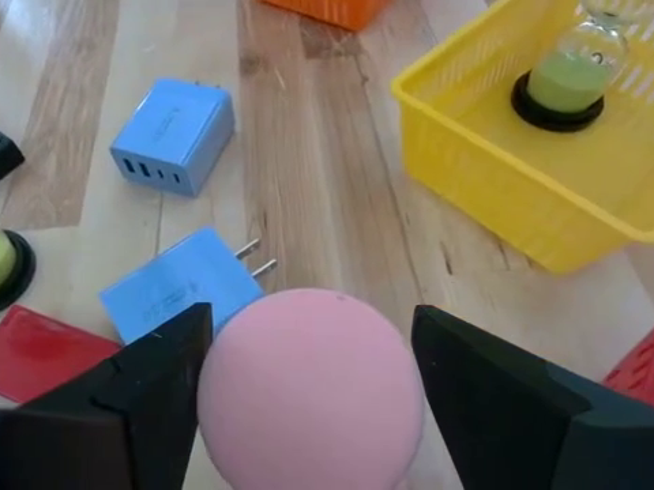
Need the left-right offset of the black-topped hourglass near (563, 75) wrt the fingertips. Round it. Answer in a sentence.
Centering the tool tip on the black-topped hourglass near (563, 75) calls for a sideways translation of 14 cm to the right.
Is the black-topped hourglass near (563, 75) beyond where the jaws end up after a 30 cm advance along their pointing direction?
no
